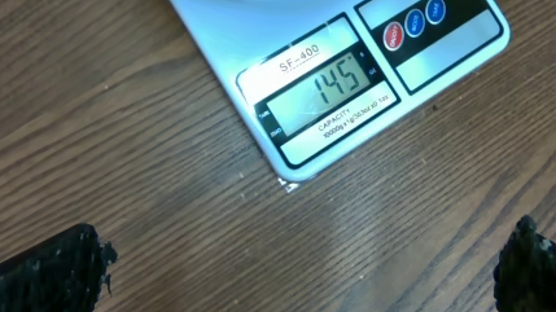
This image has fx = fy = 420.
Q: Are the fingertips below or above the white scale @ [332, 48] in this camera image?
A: below
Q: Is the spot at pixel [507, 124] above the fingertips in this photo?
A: yes
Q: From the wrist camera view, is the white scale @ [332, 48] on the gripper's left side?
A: no
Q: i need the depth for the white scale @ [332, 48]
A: ~0.220 meters
